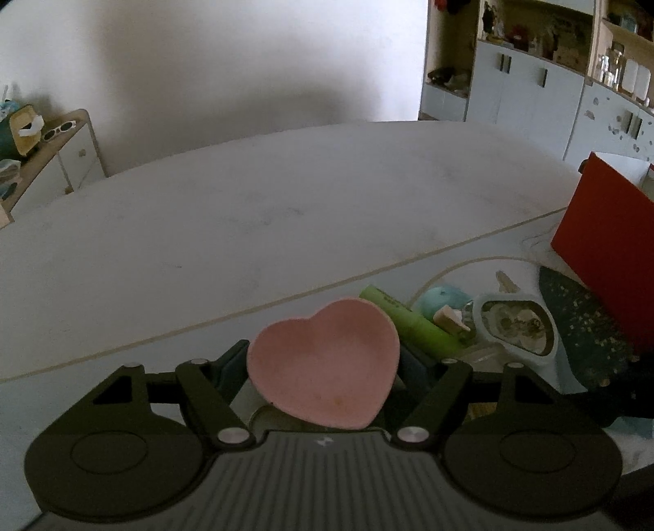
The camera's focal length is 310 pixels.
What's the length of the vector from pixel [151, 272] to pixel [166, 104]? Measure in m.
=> Best guess: 0.835 metres.
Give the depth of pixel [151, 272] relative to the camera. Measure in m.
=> Estimated at 0.213 metres.
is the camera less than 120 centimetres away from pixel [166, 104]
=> yes
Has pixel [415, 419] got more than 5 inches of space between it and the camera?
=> no
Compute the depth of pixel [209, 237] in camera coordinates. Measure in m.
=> Depth: 0.241 metres.
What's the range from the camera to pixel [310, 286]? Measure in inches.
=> That's 8.1 inches.
